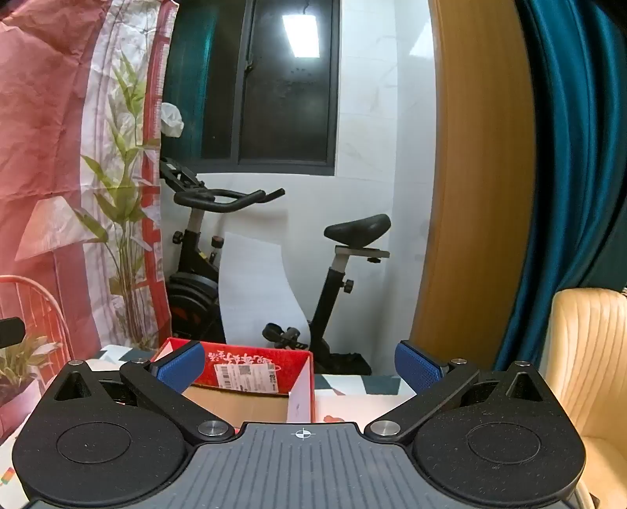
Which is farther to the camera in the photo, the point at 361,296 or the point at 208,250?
the point at 361,296

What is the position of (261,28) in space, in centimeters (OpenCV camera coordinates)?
(-21.3, -137.0, 119.3)

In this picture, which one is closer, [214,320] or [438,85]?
[438,85]

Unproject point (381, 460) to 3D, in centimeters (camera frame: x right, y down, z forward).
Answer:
(1.6, 3.6, 4.7)

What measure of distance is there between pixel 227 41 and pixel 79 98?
1202 millimetres

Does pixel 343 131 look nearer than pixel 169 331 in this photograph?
No

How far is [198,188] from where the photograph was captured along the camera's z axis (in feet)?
3.43

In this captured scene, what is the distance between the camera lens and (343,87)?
1.12m

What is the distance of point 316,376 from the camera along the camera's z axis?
2.329 feet

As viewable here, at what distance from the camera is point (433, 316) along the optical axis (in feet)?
2.49

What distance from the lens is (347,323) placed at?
1432 millimetres

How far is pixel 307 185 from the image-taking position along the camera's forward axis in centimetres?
127.7

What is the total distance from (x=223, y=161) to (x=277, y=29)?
0.84 metres

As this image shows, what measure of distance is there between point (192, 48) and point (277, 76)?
2.073ft

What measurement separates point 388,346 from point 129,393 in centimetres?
118.1

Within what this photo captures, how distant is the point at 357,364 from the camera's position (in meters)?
1.39

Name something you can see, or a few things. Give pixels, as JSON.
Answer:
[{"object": "cream armchair", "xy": [588, 352]}, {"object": "blue curtain", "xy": [568, 157]}]

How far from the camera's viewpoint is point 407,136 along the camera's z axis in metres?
1.01
